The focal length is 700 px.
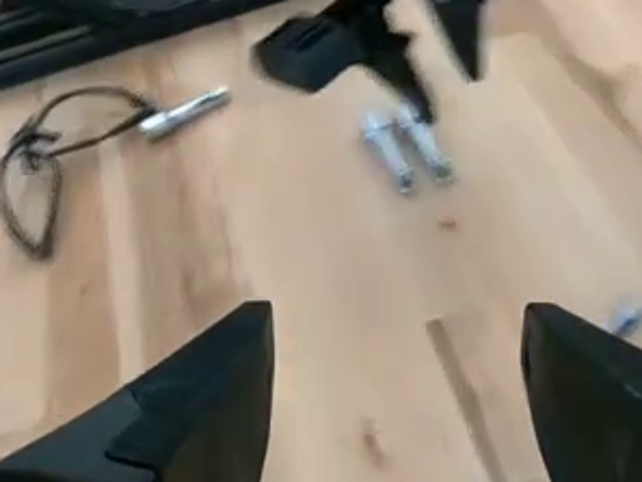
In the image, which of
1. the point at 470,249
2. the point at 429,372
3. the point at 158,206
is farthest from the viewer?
the point at 158,206

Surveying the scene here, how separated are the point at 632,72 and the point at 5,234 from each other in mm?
459

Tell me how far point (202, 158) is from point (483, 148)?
19.9 centimetres

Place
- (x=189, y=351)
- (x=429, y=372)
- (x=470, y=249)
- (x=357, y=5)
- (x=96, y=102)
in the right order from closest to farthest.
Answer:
1. (x=189, y=351)
2. (x=357, y=5)
3. (x=429, y=372)
4. (x=470, y=249)
5. (x=96, y=102)

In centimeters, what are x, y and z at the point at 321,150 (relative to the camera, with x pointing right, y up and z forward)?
(0.0, 6.4, 49.1)

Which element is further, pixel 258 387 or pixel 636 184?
pixel 636 184

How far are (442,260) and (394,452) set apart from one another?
0.119 metres

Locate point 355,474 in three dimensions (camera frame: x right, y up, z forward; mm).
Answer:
(18, -119, 364)

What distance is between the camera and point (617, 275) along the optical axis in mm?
399

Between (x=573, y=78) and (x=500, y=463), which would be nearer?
(x=500, y=463)

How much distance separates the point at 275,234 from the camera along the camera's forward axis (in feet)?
1.499

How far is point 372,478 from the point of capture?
361 millimetres

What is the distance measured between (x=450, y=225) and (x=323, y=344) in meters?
0.110

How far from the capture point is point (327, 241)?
447 millimetres

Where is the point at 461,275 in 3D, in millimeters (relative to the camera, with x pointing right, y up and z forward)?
(84, -20, 416)

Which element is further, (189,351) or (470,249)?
(470,249)

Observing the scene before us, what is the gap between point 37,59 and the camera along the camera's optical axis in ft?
1.909

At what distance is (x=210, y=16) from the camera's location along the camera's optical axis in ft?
1.927

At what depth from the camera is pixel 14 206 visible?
51.2cm

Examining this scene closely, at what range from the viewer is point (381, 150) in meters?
0.473

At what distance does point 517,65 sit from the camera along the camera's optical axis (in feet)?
1.656

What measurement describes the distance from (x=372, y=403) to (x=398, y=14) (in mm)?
324

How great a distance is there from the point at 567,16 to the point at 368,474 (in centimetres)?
37.3
